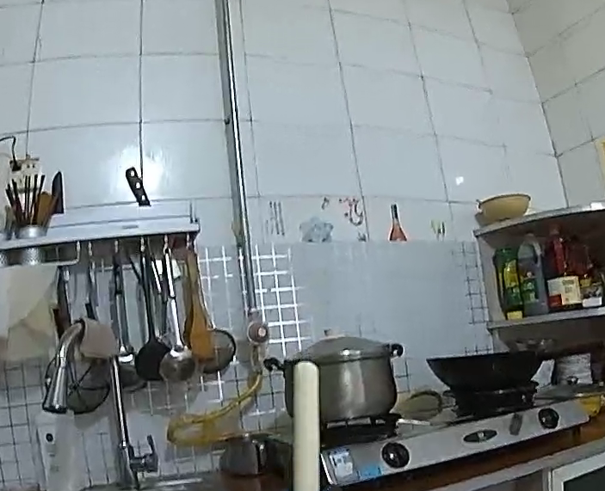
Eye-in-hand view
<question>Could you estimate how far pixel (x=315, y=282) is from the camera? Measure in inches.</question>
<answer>59.1 inches</answer>
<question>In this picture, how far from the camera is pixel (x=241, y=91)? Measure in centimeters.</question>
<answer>157.9 centimeters</answer>
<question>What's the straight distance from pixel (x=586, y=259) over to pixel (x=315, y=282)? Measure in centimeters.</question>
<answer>91.2 centimeters</answer>
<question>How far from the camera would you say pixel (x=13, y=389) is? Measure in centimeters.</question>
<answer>115.5 centimeters</answer>
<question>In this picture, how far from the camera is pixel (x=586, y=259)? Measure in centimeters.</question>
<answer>159.1 centimeters</answer>
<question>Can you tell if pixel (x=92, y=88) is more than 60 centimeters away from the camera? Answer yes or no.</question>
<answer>yes</answer>
